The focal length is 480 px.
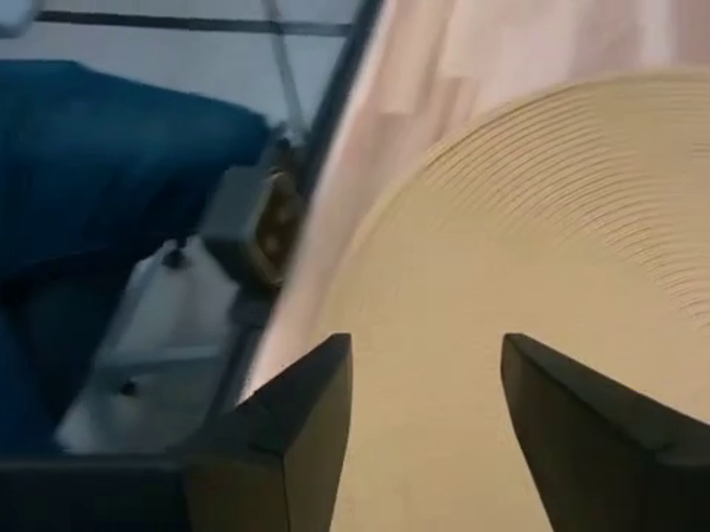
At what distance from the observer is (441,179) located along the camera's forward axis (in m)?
0.277

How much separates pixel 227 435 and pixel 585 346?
197 millimetres

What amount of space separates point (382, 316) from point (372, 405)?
4.5cm

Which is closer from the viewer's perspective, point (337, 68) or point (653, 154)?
point (653, 154)

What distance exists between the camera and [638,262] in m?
0.231

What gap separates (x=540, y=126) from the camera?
28.5cm

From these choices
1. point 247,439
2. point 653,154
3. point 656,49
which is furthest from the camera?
point 656,49

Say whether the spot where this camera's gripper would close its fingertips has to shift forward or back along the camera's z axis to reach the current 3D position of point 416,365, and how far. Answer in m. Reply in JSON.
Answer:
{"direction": "forward", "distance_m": 0.117}

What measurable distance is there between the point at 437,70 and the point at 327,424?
0.985 ft

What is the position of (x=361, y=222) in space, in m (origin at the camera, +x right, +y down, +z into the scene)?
(0.004, -0.025, 0.272)

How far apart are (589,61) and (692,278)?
165mm

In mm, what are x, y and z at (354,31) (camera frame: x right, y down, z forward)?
(0, -176, 361)

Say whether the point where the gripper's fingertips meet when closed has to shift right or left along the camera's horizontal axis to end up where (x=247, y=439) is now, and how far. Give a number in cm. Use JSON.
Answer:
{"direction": "left", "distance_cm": 3.0}

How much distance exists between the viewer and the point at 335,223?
0.899 ft

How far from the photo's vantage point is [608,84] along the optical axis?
0.963 ft

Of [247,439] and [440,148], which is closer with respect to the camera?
[247,439]

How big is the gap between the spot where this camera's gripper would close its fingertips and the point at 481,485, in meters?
0.117

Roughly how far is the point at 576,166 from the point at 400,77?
13.3cm

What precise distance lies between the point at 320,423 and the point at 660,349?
0.199 metres

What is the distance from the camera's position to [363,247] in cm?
26.3

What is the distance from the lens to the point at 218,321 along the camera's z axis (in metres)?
0.277

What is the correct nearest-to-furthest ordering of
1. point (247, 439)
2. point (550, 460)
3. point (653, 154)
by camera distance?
point (247, 439), point (550, 460), point (653, 154)

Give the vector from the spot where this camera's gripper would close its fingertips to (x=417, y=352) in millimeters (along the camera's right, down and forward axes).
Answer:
(14, 22, 120)

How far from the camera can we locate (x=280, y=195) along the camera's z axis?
0.771ft

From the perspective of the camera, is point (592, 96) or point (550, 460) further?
point (592, 96)

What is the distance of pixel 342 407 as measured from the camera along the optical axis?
0.293 ft

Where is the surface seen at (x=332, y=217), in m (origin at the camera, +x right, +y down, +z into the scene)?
(-0.013, -0.027, 0.277)
